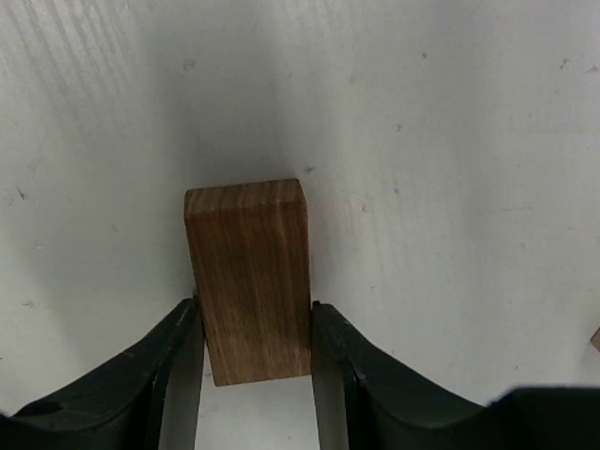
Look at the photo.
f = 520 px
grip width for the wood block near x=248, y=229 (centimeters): 2.9
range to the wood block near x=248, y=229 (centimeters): 12.6
